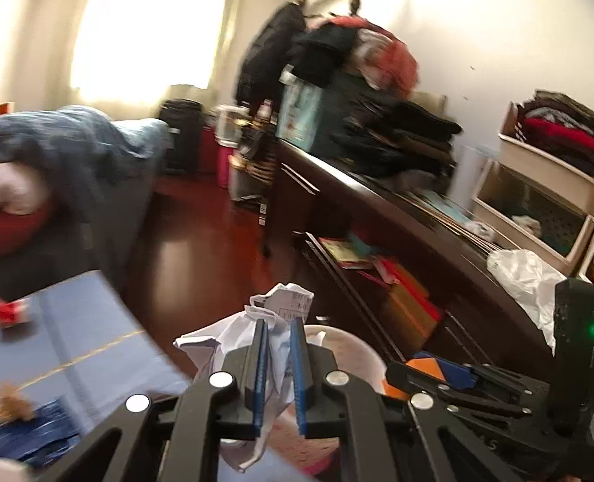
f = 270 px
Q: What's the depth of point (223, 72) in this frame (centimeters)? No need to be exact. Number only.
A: 241
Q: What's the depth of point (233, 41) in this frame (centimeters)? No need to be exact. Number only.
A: 226
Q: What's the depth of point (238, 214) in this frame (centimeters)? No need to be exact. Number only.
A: 195
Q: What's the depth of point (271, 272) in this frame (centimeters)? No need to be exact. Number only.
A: 138
